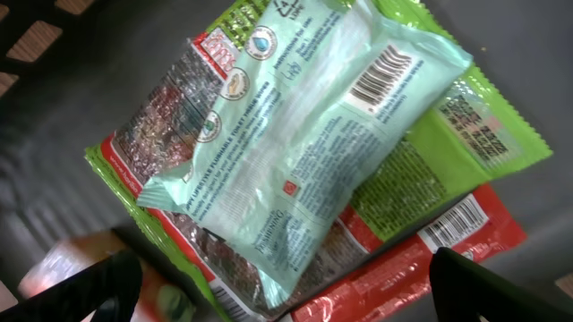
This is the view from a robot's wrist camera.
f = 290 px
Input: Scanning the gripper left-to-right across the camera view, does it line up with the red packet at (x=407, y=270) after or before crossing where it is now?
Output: After.
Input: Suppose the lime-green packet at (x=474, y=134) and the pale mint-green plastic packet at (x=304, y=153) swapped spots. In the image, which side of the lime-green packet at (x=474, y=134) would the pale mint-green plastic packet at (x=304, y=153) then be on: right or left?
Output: Right.
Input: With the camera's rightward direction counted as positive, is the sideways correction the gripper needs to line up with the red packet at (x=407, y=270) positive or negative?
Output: Positive.
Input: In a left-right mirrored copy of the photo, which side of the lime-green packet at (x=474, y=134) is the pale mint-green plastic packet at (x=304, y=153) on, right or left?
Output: Right.
